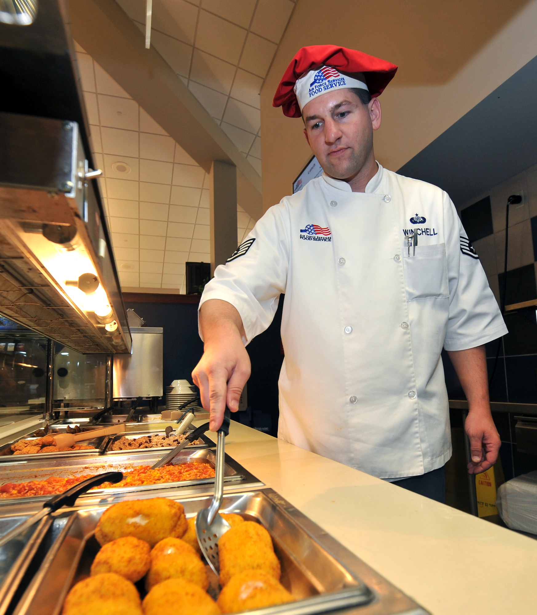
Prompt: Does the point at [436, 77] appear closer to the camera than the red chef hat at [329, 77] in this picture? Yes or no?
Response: no

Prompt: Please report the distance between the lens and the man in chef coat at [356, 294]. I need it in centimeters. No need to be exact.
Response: 119

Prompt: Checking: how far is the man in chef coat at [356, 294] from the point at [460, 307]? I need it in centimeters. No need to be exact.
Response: 28

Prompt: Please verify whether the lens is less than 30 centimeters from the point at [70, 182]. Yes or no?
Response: no

